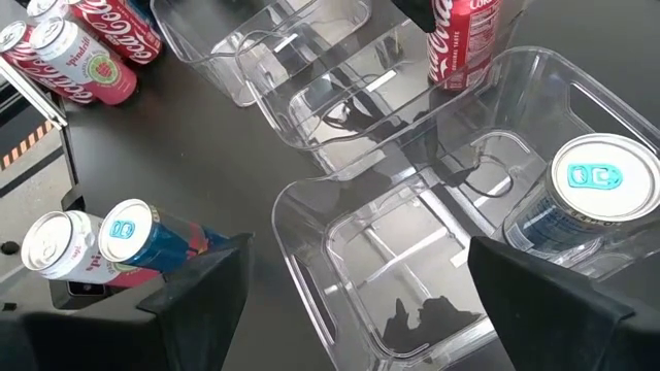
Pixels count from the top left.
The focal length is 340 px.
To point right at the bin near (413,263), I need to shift 6.8 cm right and 12.7 cm down.
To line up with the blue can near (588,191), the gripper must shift right.
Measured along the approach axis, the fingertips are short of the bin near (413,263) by 18.4 cm.
